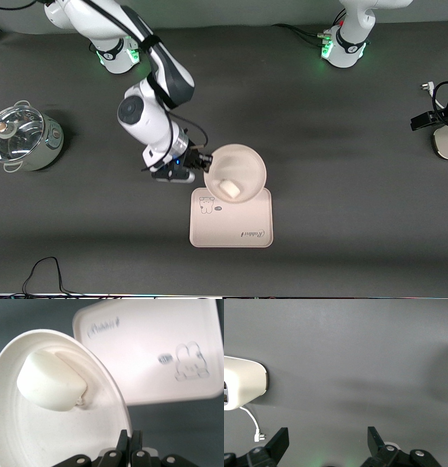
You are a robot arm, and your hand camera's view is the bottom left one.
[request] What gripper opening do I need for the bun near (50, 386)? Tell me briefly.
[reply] Maybe 0.061 m.
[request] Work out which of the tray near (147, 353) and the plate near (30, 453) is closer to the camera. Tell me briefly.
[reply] It looks like the plate is nearer.
